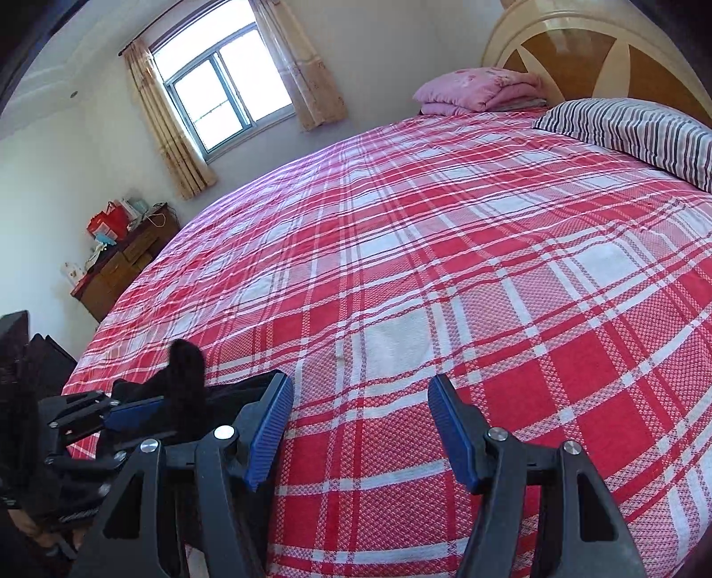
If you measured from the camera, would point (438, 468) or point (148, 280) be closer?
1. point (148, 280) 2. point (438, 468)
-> 2. point (438, 468)
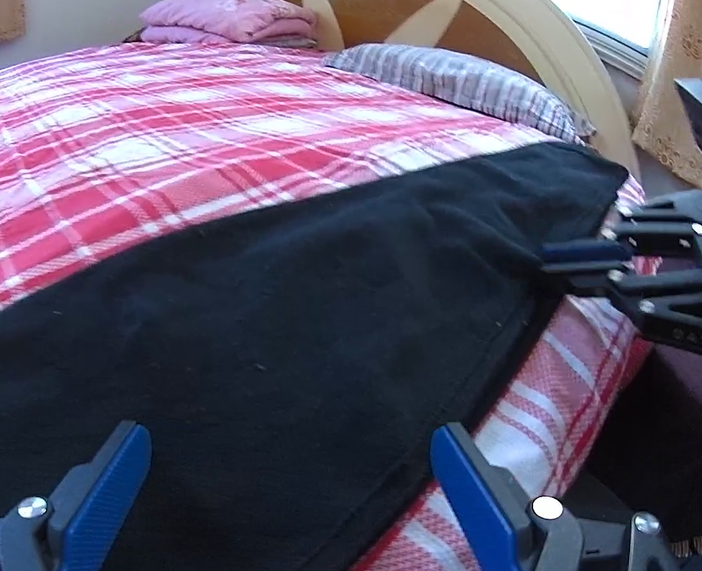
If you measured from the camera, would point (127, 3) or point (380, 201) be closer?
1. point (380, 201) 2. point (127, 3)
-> 1. point (380, 201)
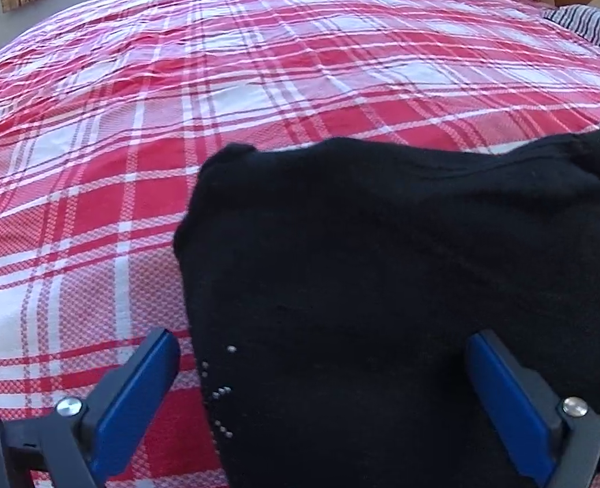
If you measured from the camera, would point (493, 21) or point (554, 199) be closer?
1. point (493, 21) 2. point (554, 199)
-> 2. point (554, 199)
